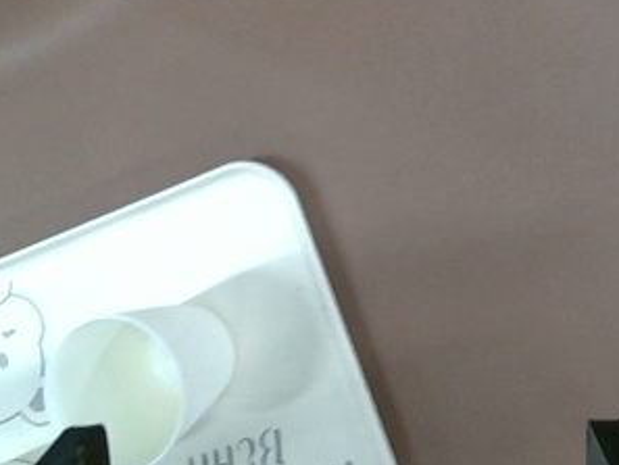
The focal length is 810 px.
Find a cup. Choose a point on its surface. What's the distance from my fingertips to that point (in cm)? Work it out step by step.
Where the fingertips would meet: pixel (348, 434), depth ~ 16.4 cm
Cup: pixel (134, 372), depth ~ 44.7 cm
Ahead = object depth - fingertip depth = 44.7 - 16.4 = 28.3 cm
Right of the fingertips ~ -13.8 cm
Down from the fingertips ~ 6.9 cm
Total distance = sqrt(ahead**2 + right**2 + down**2) = sqrt(28.3**2 + (-13.8)**2 + 6.9**2) = 32.2 cm
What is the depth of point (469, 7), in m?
0.430
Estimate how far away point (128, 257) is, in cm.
47.2
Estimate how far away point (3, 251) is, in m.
0.495
